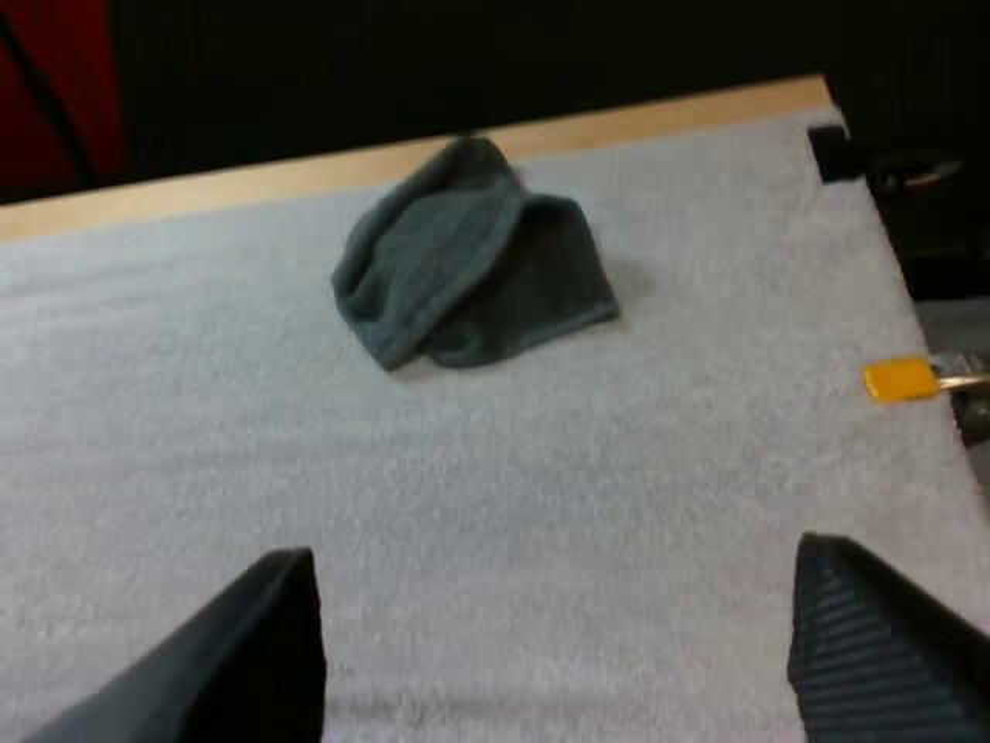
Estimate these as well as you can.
Prompt: Could you tell me the width of the cloth seen at (469, 270)?
Response: approximately 6.8 inches

Prompt: depth from camera for the cloth seen at (469, 270)
Response: approximately 23.5 inches

